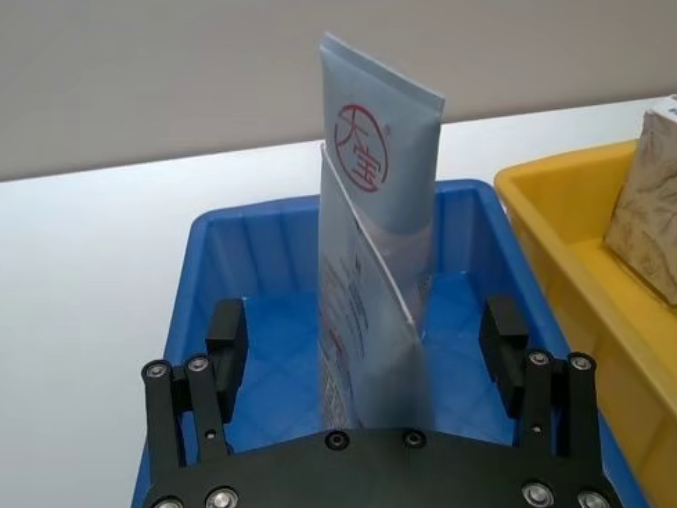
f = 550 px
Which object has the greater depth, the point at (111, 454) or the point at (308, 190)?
The point at (308, 190).
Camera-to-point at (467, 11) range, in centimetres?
45.7 cm.
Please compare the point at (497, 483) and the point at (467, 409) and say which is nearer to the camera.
The point at (497, 483).
